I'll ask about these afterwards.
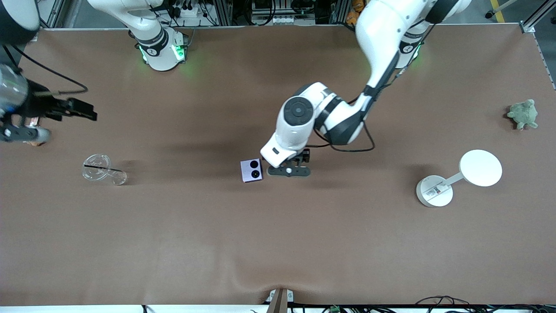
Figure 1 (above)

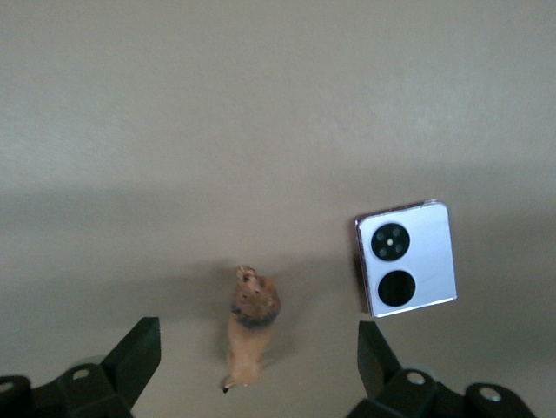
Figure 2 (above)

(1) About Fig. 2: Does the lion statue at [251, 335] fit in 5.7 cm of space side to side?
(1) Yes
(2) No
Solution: 1
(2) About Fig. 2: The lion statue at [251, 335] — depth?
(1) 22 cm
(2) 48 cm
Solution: 1
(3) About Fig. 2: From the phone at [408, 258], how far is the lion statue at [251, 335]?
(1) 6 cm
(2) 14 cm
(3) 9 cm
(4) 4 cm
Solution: 2
